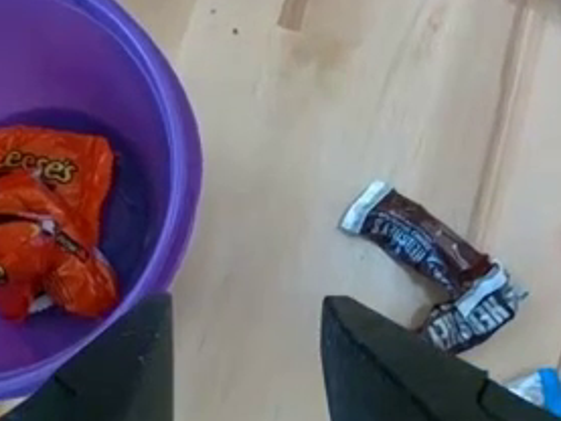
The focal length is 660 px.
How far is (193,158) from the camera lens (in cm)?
21.8

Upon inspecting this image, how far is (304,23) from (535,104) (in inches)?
4.82

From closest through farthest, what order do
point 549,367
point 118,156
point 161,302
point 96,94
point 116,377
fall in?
point 116,377 < point 161,302 < point 96,94 < point 118,156 < point 549,367

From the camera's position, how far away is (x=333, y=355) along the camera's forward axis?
0.10 m

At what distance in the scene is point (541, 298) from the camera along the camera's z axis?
33.4cm

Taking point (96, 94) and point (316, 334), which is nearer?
point (96, 94)

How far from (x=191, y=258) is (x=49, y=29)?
0.420ft

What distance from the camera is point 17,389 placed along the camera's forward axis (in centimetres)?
19.4

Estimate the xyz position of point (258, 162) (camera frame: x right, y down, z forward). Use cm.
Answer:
(-1.2, -2.4, 32.9)

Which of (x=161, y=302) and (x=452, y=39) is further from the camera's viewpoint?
(x=452, y=39)

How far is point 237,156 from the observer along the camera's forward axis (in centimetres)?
32.8

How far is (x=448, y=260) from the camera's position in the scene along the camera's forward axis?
12.30 inches

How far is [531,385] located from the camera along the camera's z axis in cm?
31.3

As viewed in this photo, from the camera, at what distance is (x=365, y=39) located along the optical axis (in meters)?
0.34

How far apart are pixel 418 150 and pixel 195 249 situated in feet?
0.40

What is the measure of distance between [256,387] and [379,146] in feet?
0.44

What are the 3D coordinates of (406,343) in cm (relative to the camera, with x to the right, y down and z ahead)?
(1.6, 1.7, 8.9)

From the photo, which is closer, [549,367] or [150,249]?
[150,249]

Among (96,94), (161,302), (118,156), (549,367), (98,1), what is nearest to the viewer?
(161,302)

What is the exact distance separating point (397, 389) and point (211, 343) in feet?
0.80

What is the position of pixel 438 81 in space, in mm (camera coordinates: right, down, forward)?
(78, -65, 344)

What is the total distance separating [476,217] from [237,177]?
0.12m

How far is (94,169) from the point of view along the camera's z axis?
0.30 meters
